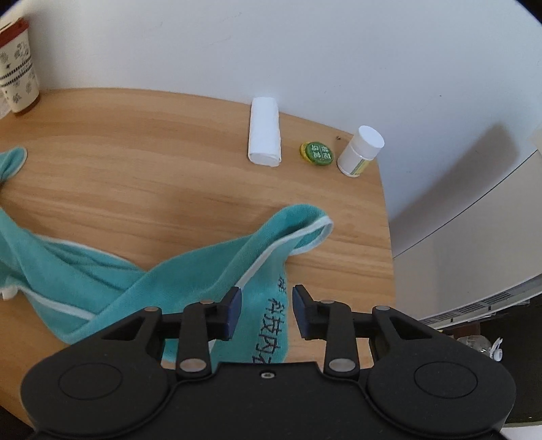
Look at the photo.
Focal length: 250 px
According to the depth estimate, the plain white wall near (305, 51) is 26.1 centimeters from the camera.
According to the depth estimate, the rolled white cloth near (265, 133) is 32.3 centimeters from the camera.
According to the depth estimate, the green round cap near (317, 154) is 33.4 centimeters from the camera.
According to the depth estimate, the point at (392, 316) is 7.9 centimeters from the camera.
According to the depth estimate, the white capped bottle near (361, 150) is 29.6 centimeters from the camera.
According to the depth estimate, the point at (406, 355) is 5.3 centimeters from the camera.
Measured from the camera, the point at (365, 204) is 34.6 centimeters away.
